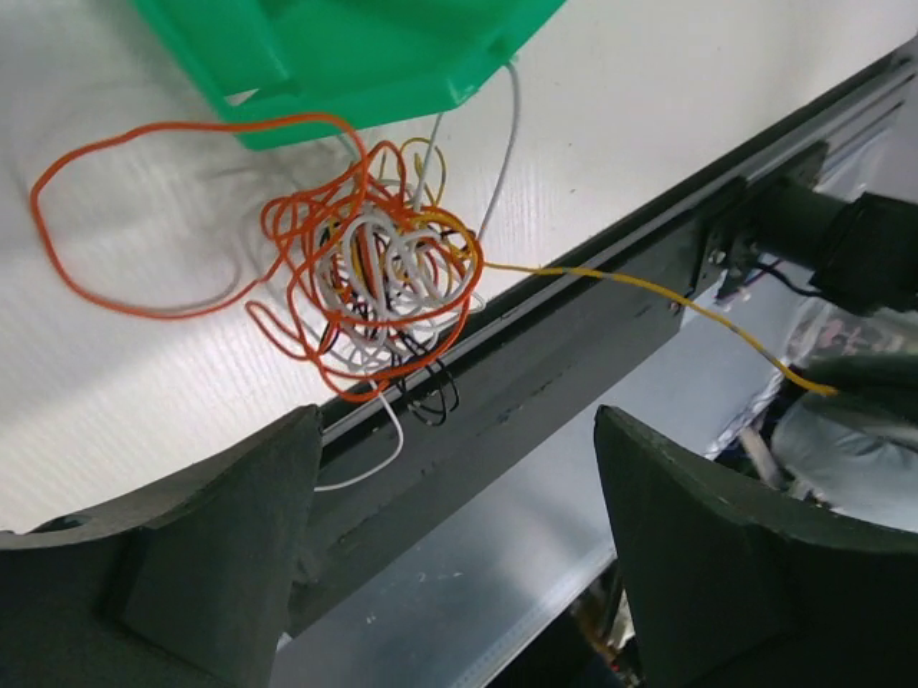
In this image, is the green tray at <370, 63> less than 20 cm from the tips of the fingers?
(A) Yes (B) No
(A) Yes
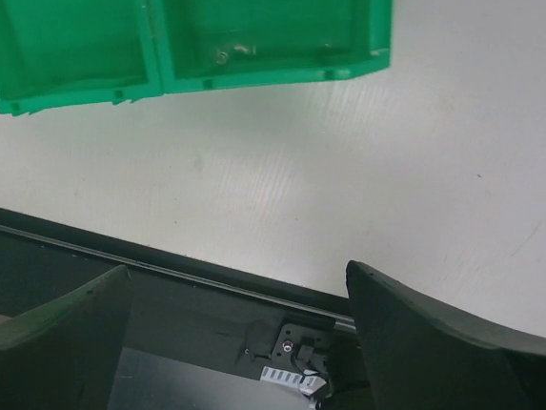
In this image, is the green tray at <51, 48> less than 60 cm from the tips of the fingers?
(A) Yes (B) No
(A) Yes
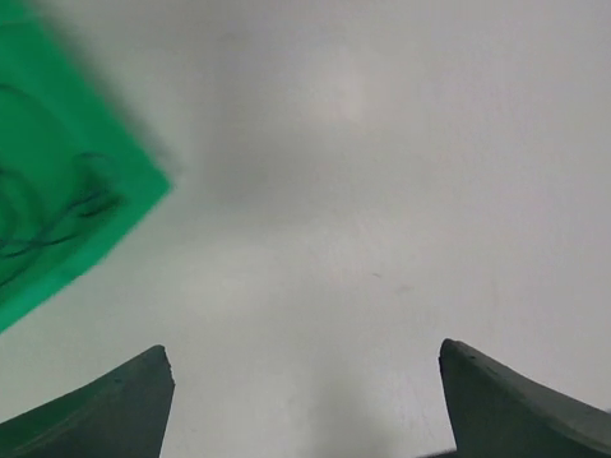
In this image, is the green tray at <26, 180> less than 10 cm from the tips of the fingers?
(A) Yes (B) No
(B) No
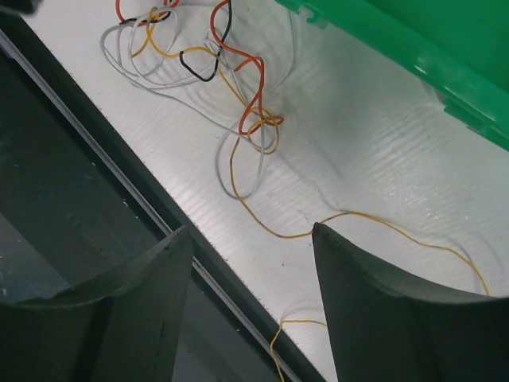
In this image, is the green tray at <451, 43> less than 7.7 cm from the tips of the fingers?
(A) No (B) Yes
(A) No
